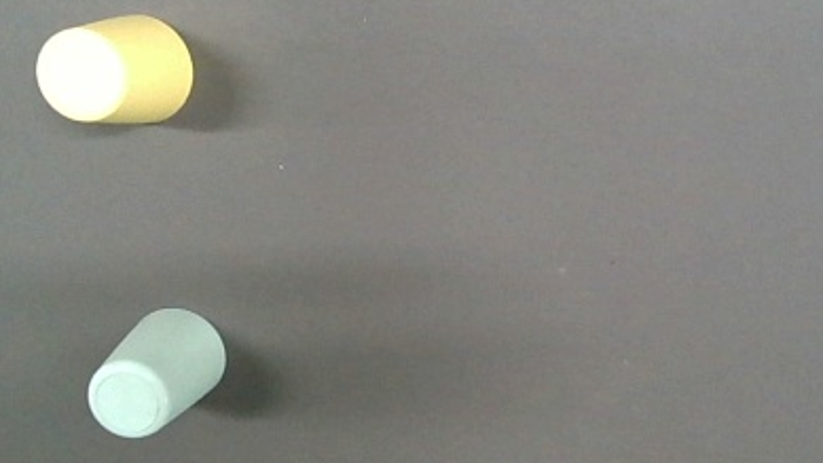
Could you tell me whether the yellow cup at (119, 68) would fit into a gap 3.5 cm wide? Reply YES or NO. NO
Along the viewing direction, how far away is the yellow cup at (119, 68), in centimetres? Close to 49.9 cm.
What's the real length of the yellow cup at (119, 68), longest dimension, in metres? 0.100 m, roughly.
